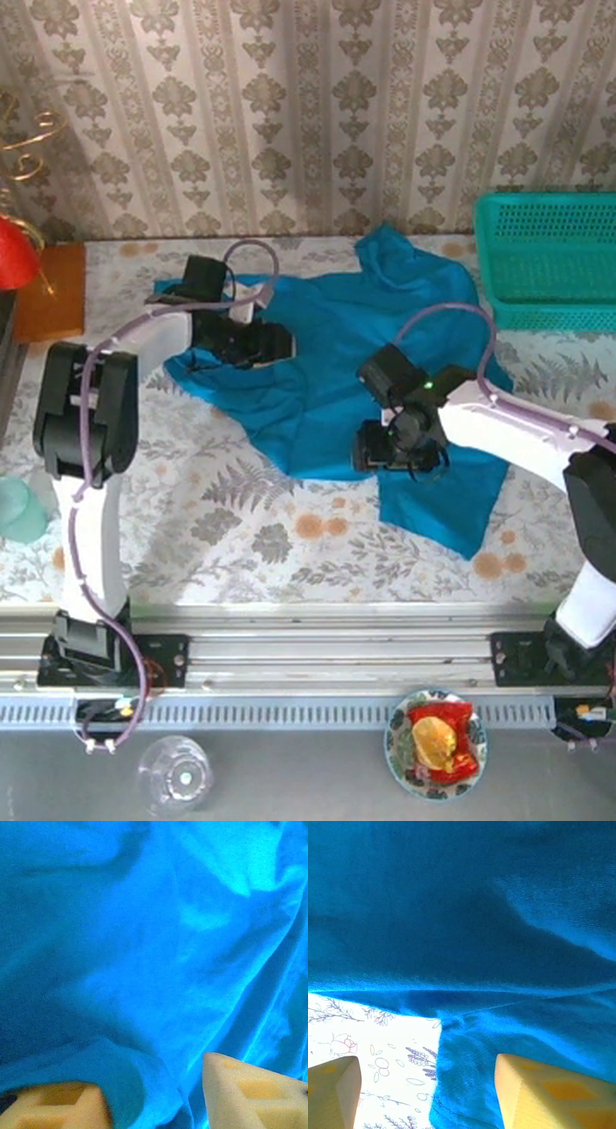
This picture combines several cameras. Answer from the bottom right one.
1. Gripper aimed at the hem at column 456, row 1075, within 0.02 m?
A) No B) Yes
A
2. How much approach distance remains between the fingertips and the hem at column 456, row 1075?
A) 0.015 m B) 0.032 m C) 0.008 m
B
